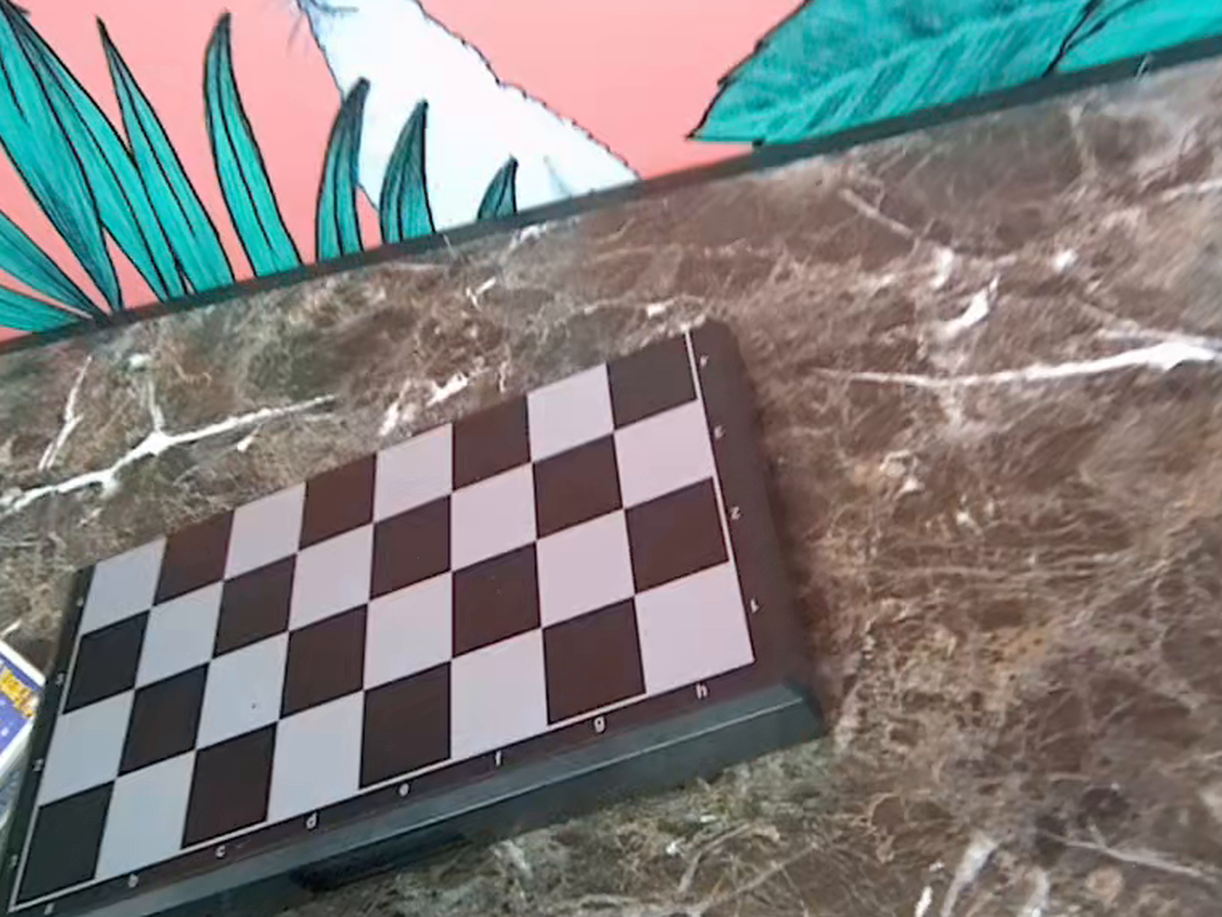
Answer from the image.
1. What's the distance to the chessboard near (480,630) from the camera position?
~34.8 cm
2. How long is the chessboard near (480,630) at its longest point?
~27.8 cm
